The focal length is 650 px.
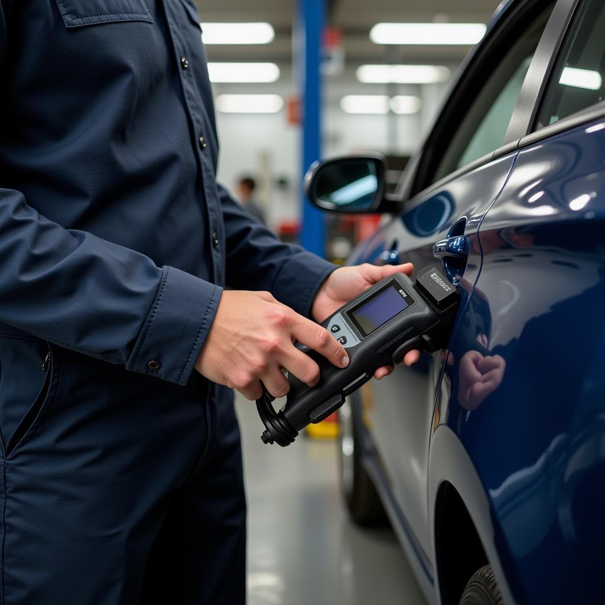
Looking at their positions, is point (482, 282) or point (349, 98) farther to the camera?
point (349, 98)

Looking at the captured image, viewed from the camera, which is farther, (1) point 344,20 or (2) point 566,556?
(1) point 344,20

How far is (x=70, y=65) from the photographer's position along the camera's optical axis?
2.83ft

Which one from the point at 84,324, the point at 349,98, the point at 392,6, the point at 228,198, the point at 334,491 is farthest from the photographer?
the point at 349,98

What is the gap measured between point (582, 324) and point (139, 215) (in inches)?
24.0

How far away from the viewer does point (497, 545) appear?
2.34ft

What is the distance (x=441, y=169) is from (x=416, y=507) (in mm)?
922

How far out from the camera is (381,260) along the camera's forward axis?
163 cm

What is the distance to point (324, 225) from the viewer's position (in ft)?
14.8

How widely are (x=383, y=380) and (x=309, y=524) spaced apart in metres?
1.23

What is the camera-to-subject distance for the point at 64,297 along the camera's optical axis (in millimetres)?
821

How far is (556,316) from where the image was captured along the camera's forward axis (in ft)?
2.12

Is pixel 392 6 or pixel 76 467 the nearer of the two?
pixel 76 467

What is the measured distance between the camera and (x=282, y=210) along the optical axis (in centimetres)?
1503

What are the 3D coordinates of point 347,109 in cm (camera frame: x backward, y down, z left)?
(-1488, -439, -102)

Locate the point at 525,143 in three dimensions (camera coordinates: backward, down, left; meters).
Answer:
(-0.87, -0.21, -0.30)

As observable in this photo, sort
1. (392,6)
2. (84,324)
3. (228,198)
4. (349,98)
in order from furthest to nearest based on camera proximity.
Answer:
(349,98) > (392,6) > (228,198) > (84,324)

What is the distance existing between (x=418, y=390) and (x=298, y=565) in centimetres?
134

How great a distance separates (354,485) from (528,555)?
1.83 m

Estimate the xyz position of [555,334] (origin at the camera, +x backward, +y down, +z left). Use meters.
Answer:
(-0.64, 0.03, -0.25)

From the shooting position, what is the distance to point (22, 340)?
0.89 m

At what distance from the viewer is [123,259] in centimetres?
85

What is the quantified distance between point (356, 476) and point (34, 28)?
6.28ft
